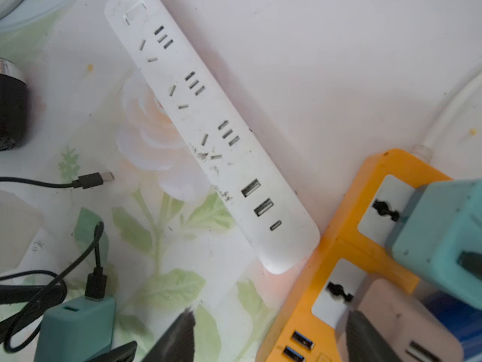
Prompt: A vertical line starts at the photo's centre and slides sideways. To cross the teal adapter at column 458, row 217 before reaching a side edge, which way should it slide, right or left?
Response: Right

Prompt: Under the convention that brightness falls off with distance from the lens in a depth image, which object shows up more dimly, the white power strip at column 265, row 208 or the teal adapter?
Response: The white power strip

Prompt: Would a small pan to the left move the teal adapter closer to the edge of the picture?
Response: Yes

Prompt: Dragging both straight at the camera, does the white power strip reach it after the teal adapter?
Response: Yes

